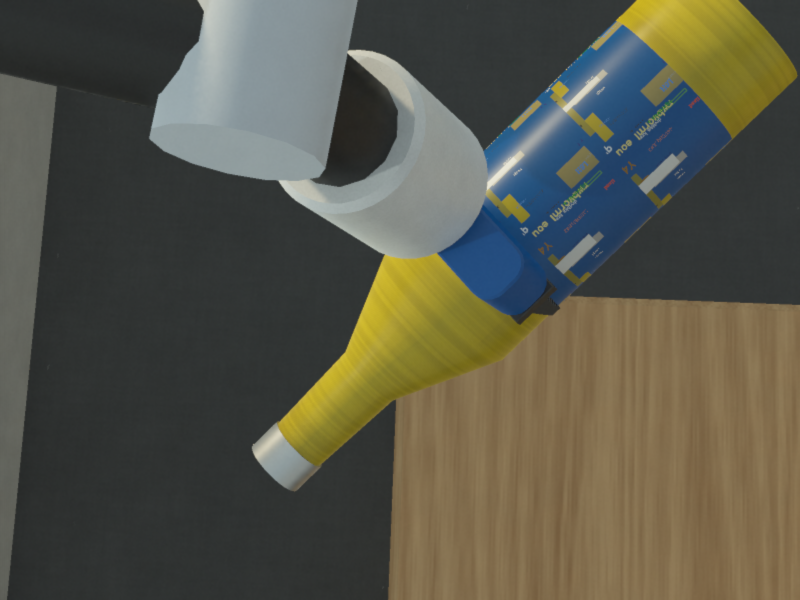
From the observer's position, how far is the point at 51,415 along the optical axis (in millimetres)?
1535

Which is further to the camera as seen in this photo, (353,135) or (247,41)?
(353,135)

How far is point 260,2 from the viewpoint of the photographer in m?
0.48

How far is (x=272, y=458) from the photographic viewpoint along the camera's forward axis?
29.20 inches

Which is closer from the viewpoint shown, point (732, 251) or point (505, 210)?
point (505, 210)

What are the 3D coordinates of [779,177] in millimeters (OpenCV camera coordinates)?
(379, -122, 1579)

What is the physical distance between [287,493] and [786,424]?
591mm

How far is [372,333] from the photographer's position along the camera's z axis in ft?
2.38

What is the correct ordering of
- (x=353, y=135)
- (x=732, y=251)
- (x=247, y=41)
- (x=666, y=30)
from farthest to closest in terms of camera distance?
(x=732, y=251) > (x=666, y=30) > (x=353, y=135) > (x=247, y=41)

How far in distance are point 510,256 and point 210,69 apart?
0.18 m

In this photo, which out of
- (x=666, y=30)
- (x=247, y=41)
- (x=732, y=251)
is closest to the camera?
(x=247, y=41)

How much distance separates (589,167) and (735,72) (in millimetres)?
75

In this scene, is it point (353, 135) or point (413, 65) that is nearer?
point (353, 135)

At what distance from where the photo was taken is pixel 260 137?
47.7 cm

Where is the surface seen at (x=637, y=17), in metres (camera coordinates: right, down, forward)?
(0.106, -0.126, 0.702)

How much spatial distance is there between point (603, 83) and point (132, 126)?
96.6 cm

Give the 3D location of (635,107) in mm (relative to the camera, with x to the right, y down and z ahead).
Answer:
(103, -84, 689)

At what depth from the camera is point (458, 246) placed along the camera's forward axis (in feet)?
2.06

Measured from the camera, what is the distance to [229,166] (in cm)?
51.8

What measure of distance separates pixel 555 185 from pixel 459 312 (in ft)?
0.23

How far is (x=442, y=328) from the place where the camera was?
708 mm

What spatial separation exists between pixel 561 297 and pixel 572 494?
0.37 metres

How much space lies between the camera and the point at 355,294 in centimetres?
155.7
